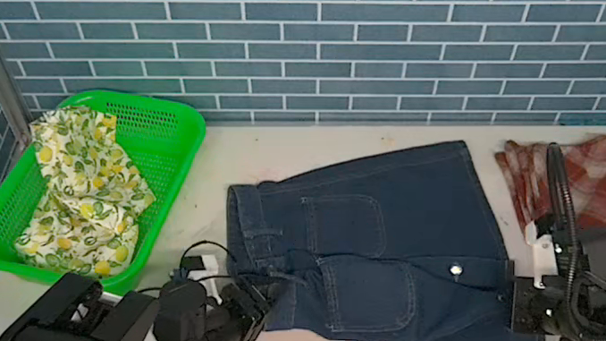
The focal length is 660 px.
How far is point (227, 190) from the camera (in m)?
1.126
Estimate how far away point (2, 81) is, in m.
1.169
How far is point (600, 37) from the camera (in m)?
1.136
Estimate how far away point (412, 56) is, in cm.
115.2
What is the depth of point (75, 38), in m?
1.130
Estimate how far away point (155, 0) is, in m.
1.071
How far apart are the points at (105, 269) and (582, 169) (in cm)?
80.7
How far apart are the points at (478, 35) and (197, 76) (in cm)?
50.2
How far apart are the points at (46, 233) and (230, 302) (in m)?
0.333
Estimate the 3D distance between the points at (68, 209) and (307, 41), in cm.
48.5
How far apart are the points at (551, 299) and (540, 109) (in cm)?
60.4
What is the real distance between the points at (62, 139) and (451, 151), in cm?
66.9
